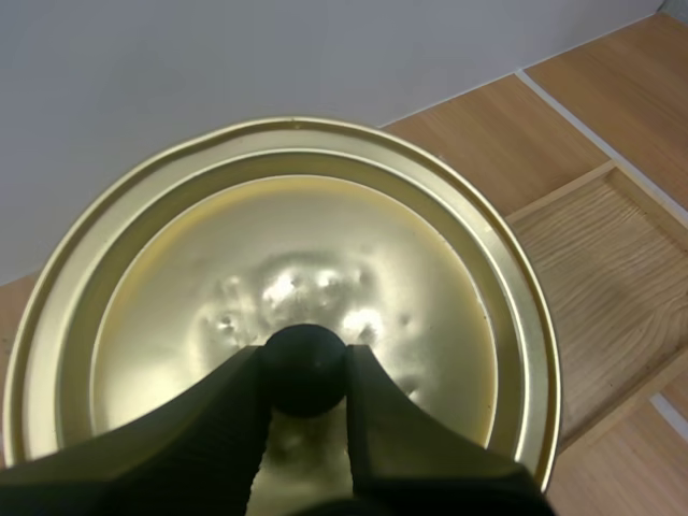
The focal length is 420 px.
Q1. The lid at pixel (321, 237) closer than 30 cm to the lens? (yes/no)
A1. Yes.

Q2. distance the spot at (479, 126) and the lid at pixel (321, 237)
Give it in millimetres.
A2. 326 mm.

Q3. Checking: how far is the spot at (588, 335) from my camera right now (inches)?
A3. 12.2 in.

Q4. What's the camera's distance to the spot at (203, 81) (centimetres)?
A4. 25.8 cm.

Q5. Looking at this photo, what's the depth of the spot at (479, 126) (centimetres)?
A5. 42.1 cm.

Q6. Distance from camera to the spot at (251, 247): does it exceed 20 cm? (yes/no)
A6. No.

